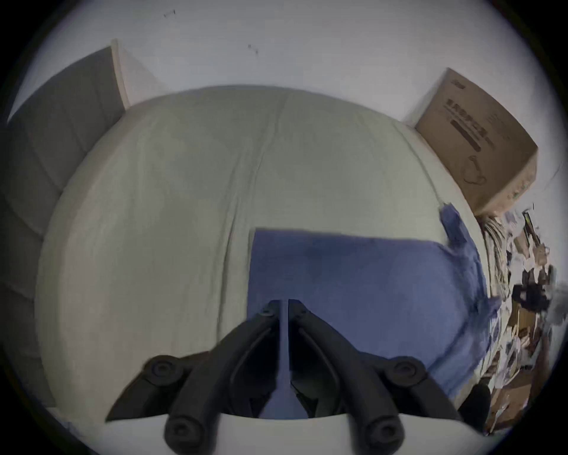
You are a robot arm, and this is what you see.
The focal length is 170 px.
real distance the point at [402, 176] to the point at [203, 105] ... 60.6 centimeters
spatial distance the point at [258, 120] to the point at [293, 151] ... 15.1 centimeters
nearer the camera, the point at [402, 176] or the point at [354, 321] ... the point at [354, 321]
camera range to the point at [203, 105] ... 38.9 centimeters
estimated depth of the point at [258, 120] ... 35.9 centimeters
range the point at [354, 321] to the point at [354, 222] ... 14.5 centimeters
